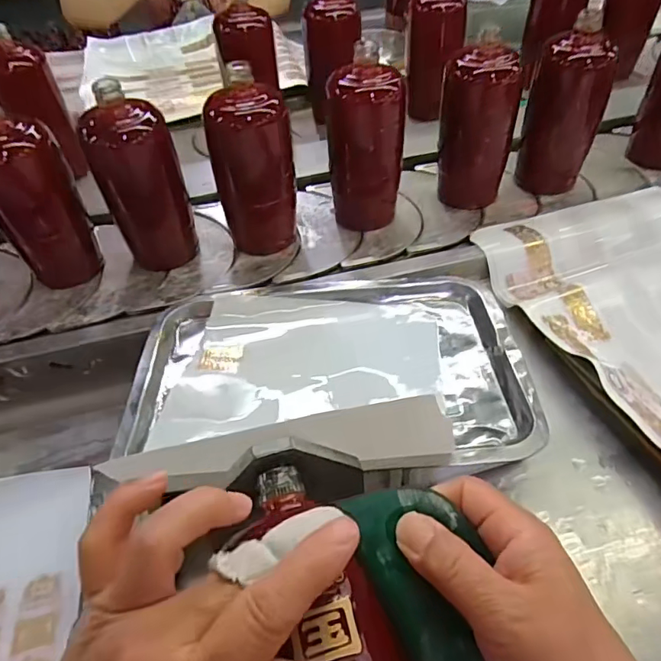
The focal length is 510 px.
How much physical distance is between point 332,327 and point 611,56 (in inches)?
16.71

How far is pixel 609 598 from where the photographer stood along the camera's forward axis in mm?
330

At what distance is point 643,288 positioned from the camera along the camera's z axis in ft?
1.733

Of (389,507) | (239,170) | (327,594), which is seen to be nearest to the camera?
(327,594)

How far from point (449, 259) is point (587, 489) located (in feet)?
0.870

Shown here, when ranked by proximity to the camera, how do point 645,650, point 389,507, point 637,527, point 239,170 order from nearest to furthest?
point 389,507
point 645,650
point 637,527
point 239,170

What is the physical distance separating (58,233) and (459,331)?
0.413 m

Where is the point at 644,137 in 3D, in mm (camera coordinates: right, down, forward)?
(422, -259, 678)

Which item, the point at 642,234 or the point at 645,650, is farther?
the point at 642,234

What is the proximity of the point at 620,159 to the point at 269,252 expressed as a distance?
507 millimetres

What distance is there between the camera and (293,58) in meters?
0.901

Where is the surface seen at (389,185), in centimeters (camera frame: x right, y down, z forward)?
(6.7, -16.5, 57.5)

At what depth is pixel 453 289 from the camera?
46.8cm

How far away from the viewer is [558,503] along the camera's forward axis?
1.235 feet

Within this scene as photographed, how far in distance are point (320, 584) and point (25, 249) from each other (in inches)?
19.00

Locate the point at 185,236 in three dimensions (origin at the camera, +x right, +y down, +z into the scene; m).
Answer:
(-0.160, -0.104, 0.560)

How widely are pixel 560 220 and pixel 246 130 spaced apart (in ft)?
1.201

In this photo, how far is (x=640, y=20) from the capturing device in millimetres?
839

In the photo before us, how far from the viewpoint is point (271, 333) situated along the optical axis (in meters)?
0.455

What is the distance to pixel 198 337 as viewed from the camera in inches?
17.81

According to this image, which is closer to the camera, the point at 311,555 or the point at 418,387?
the point at 311,555

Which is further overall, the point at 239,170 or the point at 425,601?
the point at 239,170

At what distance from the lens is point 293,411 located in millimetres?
389
